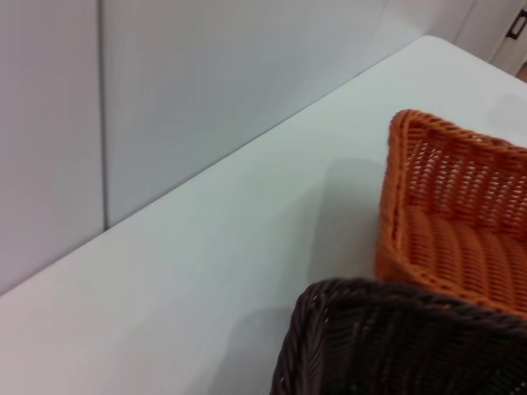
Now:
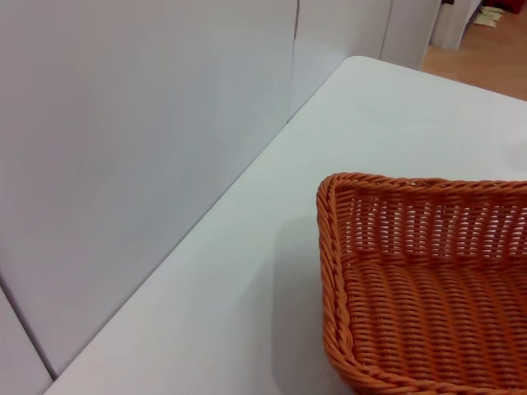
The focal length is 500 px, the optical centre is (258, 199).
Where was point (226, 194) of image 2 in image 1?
[289, 120]
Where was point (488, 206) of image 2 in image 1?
out of view
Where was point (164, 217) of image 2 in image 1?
[236, 114]
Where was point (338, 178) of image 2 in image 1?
[413, 113]
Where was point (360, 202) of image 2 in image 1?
[425, 145]
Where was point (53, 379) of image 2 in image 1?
[105, 228]
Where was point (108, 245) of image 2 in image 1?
[188, 115]
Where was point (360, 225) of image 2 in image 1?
[418, 170]
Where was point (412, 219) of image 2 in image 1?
[469, 175]
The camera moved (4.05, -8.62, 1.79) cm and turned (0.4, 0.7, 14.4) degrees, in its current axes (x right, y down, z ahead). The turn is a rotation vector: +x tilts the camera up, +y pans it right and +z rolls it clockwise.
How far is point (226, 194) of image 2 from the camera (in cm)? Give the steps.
Match in image 1: (289, 120)
Lens distortion: small
With the camera's turn undone = (289, 120) rotated by (-0.4, -0.7, -14.4) degrees = (263, 119)
Disparity in y = 119 - 194 = -75 px
Pixels from centre = 119 - 199 = -80 px
Depth = (focal length × move down - pixels from centre × move ahead) / disparity = (500 × (-8.62) - (-80) × 1.79) / (-75) = (-4310 - (-143.2)) / (-75) = -4166.8 / (-75) = 55.6 cm
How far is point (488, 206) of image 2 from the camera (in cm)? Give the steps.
Match in image 1: out of view, so can't triangulate
Depth by eye ≈ 45.8 cm
